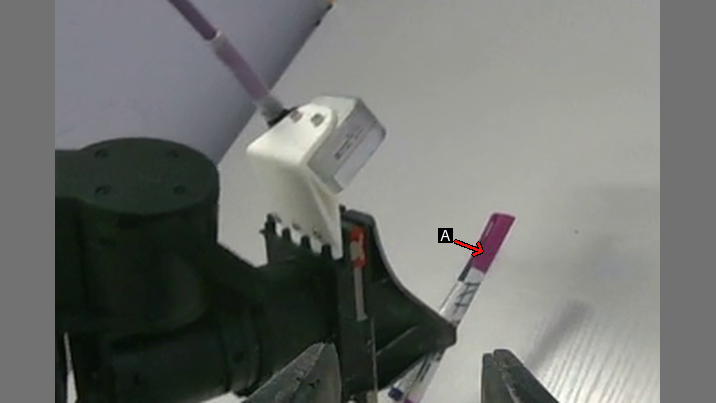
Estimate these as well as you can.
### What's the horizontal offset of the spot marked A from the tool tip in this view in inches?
right: 1.4

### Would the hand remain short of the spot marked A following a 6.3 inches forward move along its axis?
yes

